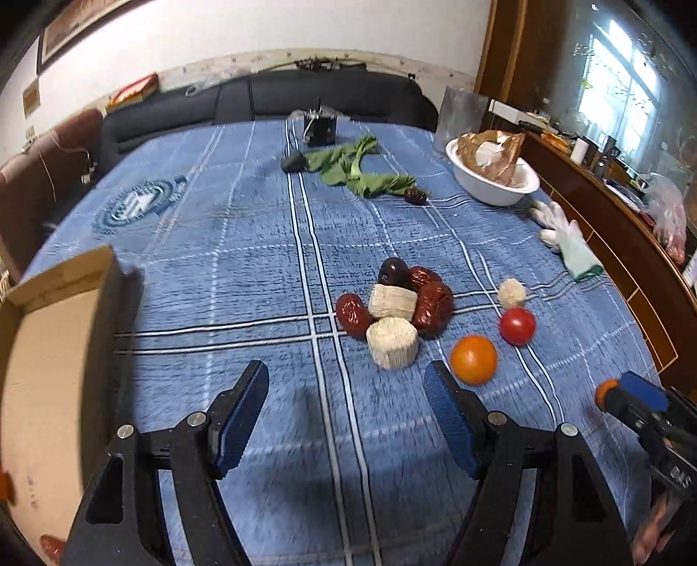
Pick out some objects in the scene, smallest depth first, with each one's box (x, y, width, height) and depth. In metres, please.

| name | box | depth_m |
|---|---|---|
| orange fruit | [450, 335, 47, 51] | 0.150 |
| beige cylindrical chunk | [366, 317, 53, 53] | 0.155 |
| dried red date | [335, 293, 39, 47] | 0.170 |
| red cherry tomato | [499, 307, 37, 39] | 0.172 |
| dried red date | [412, 281, 42, 57] | 0.174 |
| beige cylindrical chunk | [368, 284, 50, 36] | 0.176 |
| dried red date | [378, 257, 32, 32] | 0.196 |
| small beige ball | [497, 278, 29, 31] | 0.201 |
| dried red date | [410, 266, 32, 27] | 0.203 |
| white glove | [529, 199, 74, 82] | 0.266 |
| white bowl | [446, 138, 94, 69] | 0.304 |
| black electronic device | [303, 98, 34, 49] | 0.379 |

